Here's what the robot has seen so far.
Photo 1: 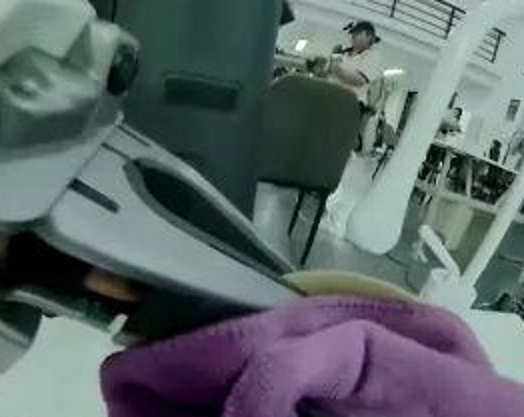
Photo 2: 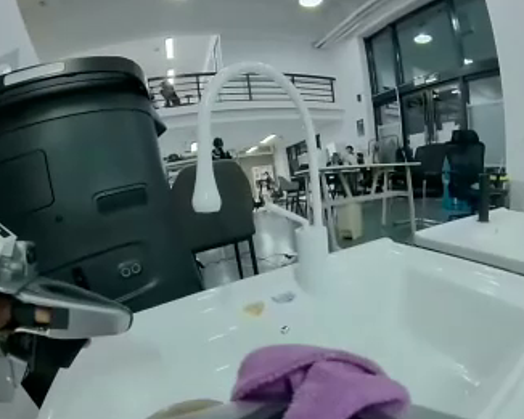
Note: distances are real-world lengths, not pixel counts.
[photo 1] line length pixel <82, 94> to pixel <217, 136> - 0.438 meters
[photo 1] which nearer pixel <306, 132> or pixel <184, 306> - Pixel <184, 306>
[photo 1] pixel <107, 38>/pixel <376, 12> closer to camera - Pixel <107, 38>
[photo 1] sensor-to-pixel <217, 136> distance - 0.505 meters
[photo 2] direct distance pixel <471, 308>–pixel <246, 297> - 0.389 meters
